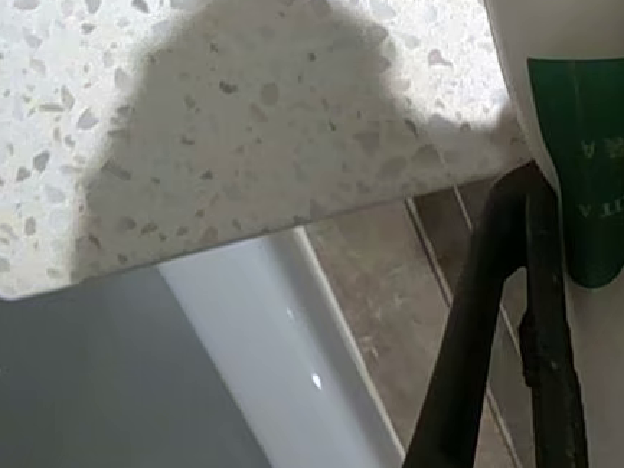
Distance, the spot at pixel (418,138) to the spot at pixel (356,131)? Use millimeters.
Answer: Straight line: 12 millimetres.
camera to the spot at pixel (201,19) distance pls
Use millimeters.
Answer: I'd estimate 174 millimetres.
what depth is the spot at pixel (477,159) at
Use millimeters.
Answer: Depth: 165 millimetres.
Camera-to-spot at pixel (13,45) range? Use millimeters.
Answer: About 191 millimetres from the camera.
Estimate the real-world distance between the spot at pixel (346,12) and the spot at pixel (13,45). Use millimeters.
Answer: Somewhere around 66 millimetres.
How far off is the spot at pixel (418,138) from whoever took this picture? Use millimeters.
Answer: Maybe 168 millimetres.
